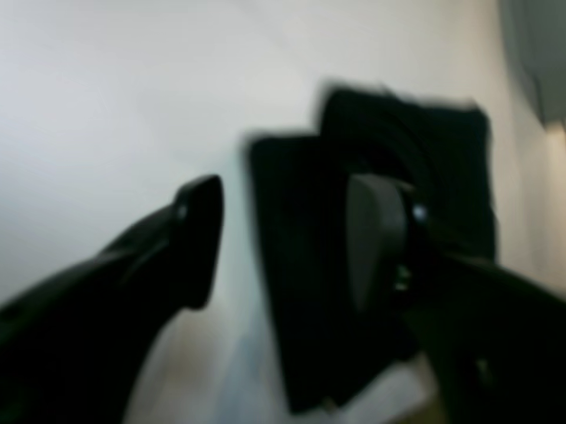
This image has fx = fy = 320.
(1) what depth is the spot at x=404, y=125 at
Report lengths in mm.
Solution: ~276 millimetres.
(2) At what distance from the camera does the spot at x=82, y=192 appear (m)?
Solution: ~0.157 metres.
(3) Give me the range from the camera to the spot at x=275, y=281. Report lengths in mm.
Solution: ~193 millimetres.
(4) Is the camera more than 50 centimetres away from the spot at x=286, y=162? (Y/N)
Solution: N.
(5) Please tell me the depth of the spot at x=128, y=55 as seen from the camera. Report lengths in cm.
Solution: ~18.2 centimetres.
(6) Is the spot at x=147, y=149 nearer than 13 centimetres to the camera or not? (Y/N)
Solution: N.
